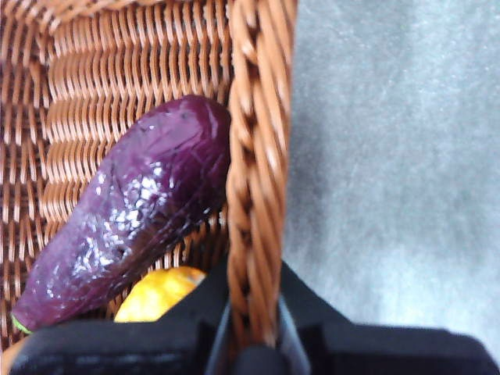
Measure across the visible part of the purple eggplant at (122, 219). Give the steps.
True size ≈ 4.0 cm
Endpoints: (90, 181), (156, 258)
Apparent size = √((156 − 90)² + (258 − 181)²) = 101 px
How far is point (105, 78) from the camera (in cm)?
19.0
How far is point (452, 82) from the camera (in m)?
0.135
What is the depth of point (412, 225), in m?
0.144
